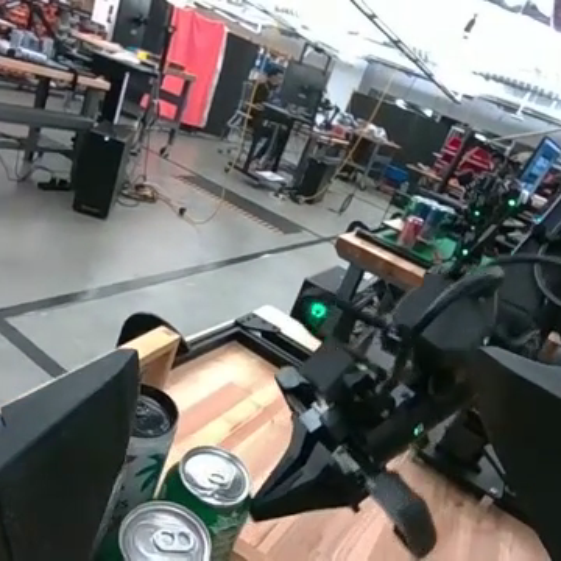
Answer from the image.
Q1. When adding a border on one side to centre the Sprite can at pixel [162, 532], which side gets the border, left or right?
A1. Left.

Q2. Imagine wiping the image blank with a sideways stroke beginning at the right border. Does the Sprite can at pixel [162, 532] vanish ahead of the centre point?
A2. No.

